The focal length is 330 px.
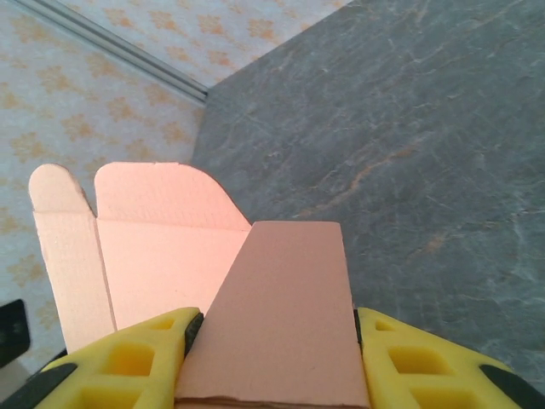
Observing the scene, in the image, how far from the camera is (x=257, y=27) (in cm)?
57.3

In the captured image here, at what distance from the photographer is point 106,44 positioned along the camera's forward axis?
26.71 inches

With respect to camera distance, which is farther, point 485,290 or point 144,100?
point 144,100

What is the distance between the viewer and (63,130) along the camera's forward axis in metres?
0.640

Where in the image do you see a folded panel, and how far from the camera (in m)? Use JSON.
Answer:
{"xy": [285, 290], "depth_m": 0.097}

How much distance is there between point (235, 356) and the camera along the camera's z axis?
0.072 meters

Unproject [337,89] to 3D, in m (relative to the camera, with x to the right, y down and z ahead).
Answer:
(0.081, -0.148, 0.438)

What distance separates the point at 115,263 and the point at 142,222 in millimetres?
37

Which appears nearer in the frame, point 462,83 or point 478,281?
point 478,281

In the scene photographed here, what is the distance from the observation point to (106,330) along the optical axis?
0.214 m

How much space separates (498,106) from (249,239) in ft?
0.866

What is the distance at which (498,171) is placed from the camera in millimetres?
265

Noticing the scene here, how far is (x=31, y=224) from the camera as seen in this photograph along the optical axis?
1.963 feet

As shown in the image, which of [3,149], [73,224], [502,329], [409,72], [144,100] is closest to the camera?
[73,224]

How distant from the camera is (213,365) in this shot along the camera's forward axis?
0.070 metres

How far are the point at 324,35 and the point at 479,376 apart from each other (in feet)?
1.698

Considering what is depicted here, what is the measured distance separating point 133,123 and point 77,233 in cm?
59.7

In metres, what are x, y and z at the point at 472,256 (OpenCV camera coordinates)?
(0.156, 0.043, 0.262)
